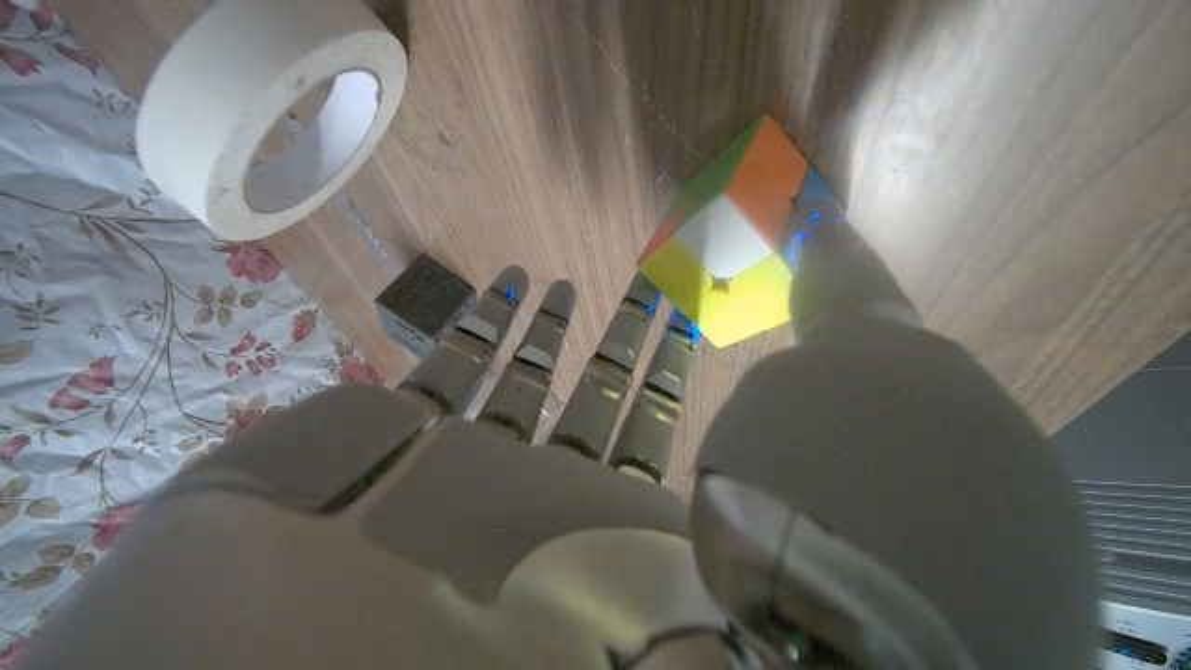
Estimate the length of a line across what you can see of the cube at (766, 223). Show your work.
True size: about 6.5 cm
Edges: (680, 310), (818, 172)
Size in pixels = sqrt((818 - 680)^2 + (310 - 172)^2) = 195 px
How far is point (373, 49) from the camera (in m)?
0.173
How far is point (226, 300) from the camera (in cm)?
49.1
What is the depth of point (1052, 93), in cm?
11.2
